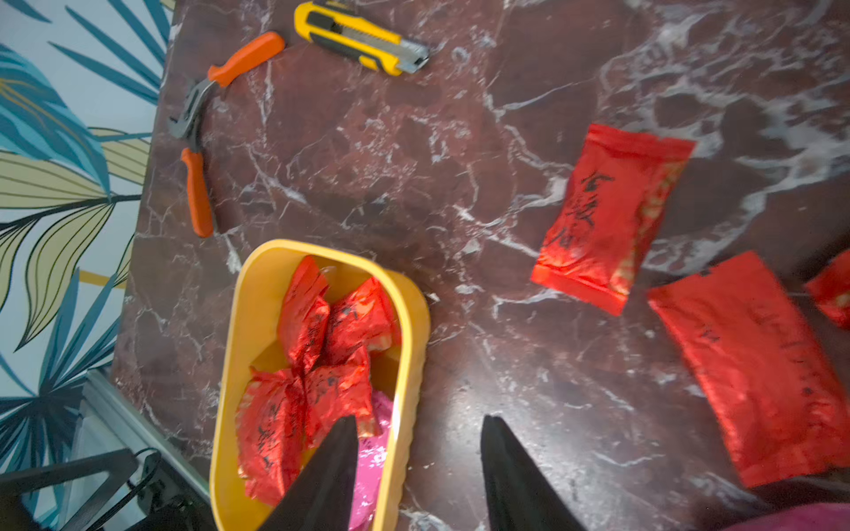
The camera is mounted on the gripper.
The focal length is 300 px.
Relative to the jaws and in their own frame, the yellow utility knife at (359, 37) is 2.1 inches left, 5.3 inches up and 10.0 inches forward.
